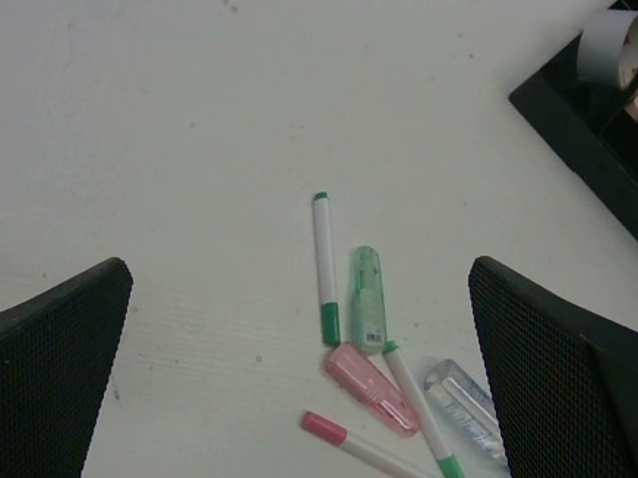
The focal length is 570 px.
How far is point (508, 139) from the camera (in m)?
0.58
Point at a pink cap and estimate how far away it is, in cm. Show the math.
Location: (319, 426)
Edges: (302, 417), (344, 439)
Size in the image = sqrt((344 - 302)^2 + (439 - 417)^2) = 47 px
True size: about 3.3 cm
Distance = focal length * true size / size in the image = 570 * 3.3 / 47 = 40.0 cm
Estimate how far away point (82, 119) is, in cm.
42.0
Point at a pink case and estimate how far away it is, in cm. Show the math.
Location: (348, 364)
Edges: (333, 350), (415, 432)
Size in the image = sqrt((415 - 333)^2 + (432 - 350)^2) = 116 px
True size: about 8.6 cm
Distance = focal length * true size / size in the image = 570 * 8.6 / 116 = 42.3 cm
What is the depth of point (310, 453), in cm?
38.9
